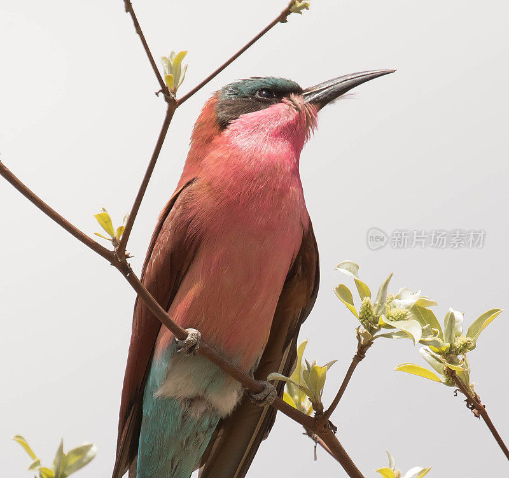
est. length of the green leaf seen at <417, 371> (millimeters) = 17
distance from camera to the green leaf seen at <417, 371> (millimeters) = 321
